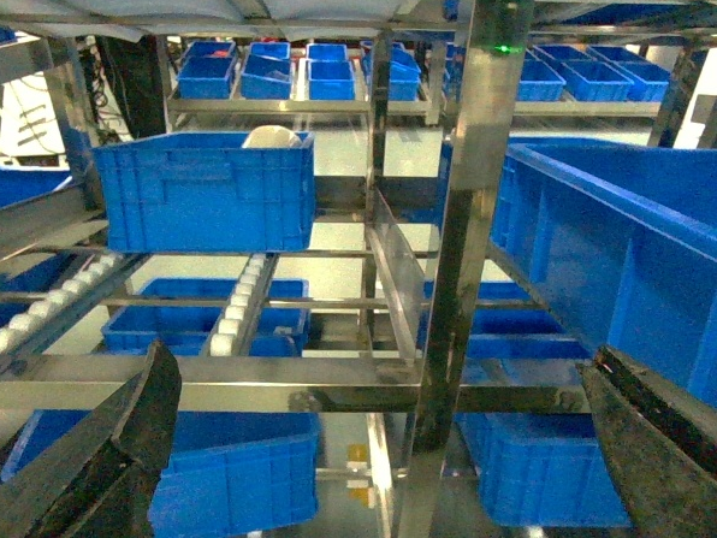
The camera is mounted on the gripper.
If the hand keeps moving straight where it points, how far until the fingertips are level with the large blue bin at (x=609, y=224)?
32.8 cm
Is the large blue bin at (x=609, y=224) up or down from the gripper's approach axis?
down
